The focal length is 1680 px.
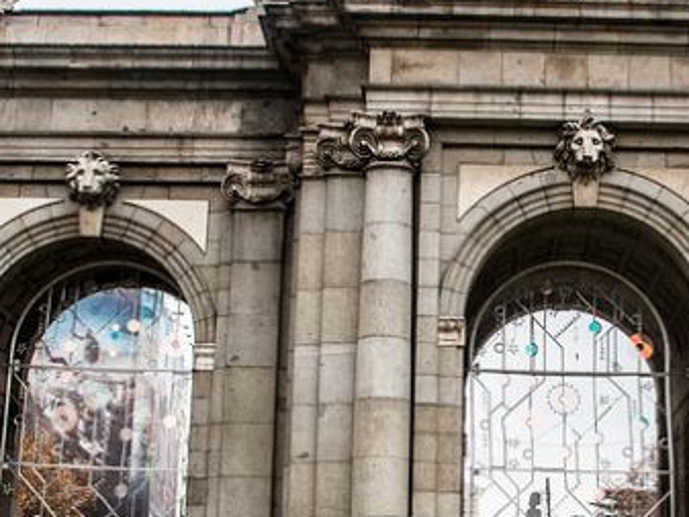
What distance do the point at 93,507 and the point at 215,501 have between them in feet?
11.0

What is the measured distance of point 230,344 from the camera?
1033 inches

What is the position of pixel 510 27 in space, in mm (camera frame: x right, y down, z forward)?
(2419, -3392, 24574)

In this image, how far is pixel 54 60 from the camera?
1071 inches

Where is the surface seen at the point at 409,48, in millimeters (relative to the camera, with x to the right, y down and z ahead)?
(960, -3092, 24762)

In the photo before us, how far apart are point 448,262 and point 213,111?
201 inches

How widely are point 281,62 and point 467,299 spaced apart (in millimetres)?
4784

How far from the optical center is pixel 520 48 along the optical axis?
81.1 ft

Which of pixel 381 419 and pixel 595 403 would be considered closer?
pixel 381 419

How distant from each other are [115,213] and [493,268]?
6041 mm

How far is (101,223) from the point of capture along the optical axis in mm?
27258

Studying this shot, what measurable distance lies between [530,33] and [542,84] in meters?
0.77

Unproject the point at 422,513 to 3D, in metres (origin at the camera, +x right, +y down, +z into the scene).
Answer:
(1.09, 3.59, 23.70)

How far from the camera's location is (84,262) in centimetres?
2850

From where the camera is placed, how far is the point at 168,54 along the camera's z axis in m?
26.9

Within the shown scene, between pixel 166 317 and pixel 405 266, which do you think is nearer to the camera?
pixel 405 266

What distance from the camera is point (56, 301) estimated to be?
29.0 meters

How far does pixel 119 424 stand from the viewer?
93.2 ft

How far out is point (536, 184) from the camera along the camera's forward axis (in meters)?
24.6

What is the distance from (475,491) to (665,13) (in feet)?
27.2
